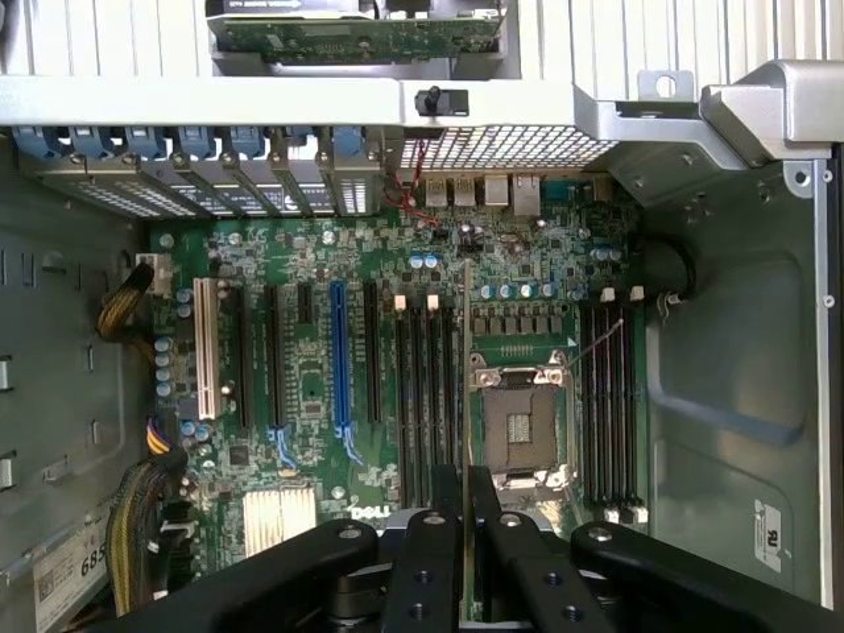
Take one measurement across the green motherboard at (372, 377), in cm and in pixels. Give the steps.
Actual size ≈ 31.9 cm
Opposite edges: (159, 400), (643, 349)
Size in pixels = √((643 − 159)² + (400 − 349)²) = 487 px
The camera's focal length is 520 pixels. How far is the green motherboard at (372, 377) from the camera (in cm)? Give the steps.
Distance = focal length × actual size ÷ size in pixels = 520 × 31.9 ÷ 487 = 34.1 cm
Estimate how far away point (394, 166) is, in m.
0.293
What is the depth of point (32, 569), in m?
0.217
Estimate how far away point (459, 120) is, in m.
0.191
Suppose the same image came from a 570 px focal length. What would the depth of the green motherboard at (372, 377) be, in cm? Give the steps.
Distance = focal length × actual size ÷ size in pixels = 570 × 31.9 ÷ 487 = 37.3 cm
